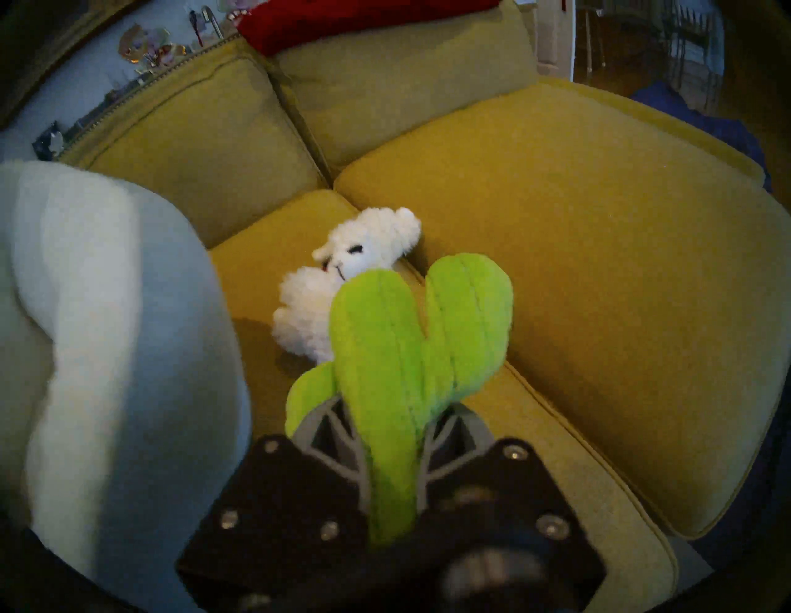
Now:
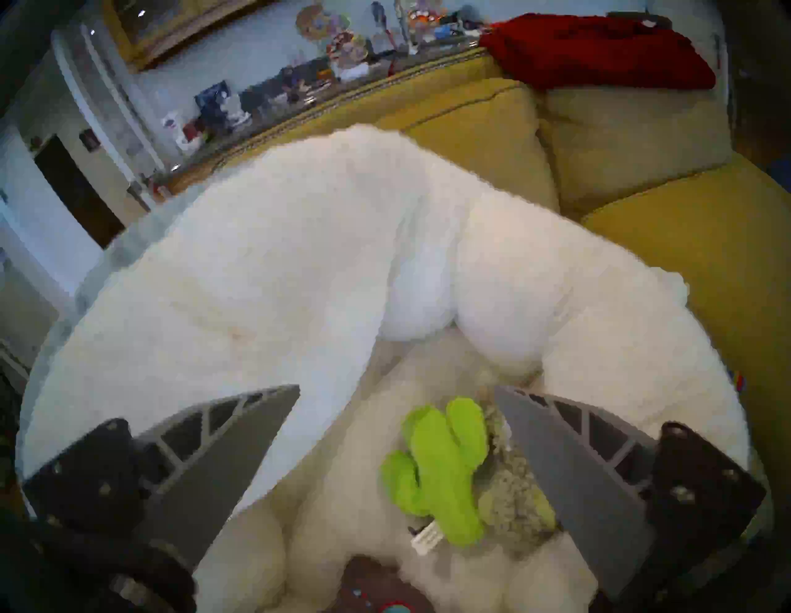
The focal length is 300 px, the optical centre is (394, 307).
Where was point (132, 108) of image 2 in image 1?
out of view
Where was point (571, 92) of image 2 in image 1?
[301, 49]
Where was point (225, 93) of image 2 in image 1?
[54, 133]
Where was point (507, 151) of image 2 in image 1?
[233, 125]
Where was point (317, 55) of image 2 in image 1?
[138, 74]
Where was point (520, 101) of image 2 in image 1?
[242, 72]
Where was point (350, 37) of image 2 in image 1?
[168, 49]
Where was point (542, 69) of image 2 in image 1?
[264, 34]
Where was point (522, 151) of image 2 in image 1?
[251, 121]
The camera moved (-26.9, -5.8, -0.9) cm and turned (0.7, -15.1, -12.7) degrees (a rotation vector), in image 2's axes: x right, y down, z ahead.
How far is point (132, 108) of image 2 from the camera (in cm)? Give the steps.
Same point in image 1: out of view, so can't triangulate
Depth by eye ≈ 125.2 cm
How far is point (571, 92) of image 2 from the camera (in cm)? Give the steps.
Same point in image 1: (301, 49)
Lens distortion: too large to triangulate
Depth by eye ≈ 48.9 cm
